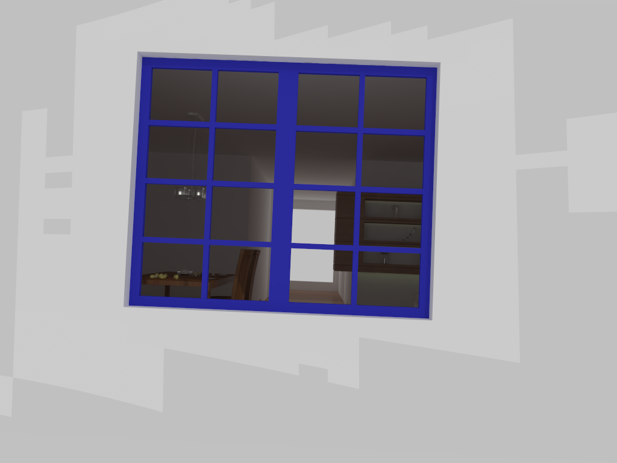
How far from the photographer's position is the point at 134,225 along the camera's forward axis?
3049 mm

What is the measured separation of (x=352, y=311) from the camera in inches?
119

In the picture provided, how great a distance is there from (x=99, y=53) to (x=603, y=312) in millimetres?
3135

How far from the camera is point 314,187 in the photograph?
3.04m

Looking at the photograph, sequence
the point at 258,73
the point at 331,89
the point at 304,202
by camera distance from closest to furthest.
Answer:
the point at 258,73, the point at 331,89, the point at 304,202

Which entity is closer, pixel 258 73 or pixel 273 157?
pixel 258 73

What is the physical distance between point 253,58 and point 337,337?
1639mm

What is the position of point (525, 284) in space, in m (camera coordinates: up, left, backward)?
(-0.29, -1.19, -2.92)

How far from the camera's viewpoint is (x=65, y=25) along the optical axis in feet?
9.90

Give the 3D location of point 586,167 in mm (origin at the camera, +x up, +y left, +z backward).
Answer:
(350, -1531, -2941)

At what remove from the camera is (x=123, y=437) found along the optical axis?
2.92m

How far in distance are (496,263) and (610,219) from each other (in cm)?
67

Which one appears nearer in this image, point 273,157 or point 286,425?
point 286,425

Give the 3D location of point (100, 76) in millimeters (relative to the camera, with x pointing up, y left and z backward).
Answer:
(868, 1169, -3001)

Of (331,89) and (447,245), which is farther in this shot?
(331,89)

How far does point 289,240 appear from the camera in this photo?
3033 mm

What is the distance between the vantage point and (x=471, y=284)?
9.60ft

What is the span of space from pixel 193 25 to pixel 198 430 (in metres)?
2.24

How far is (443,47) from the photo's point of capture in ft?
9.77

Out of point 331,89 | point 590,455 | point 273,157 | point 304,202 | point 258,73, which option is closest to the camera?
point 590,455

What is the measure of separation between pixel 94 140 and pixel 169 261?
17.6 feet

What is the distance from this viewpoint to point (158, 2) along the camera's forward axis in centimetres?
301

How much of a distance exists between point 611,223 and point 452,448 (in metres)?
1.50
